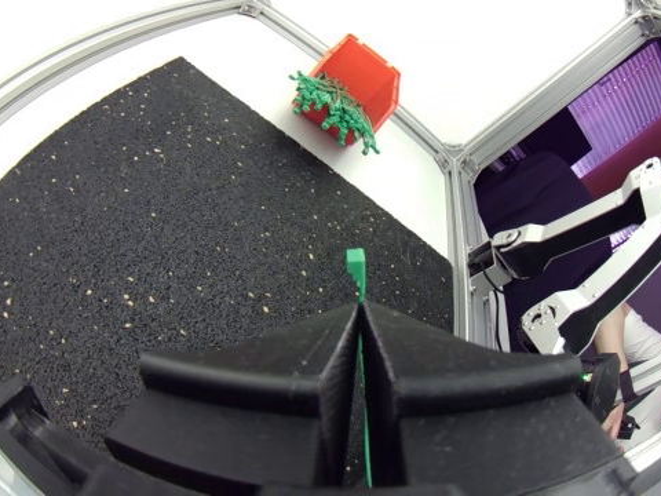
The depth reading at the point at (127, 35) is 12 inches.
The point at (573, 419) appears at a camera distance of 1 inch.
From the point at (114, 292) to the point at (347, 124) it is 13 inches.
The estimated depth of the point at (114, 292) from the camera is 8 inches.
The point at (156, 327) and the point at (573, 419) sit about 11 inches from each other.
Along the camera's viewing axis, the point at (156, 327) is 9 inches out.
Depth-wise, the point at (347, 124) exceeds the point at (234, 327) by 4 inches.
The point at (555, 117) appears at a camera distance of 54 inches.
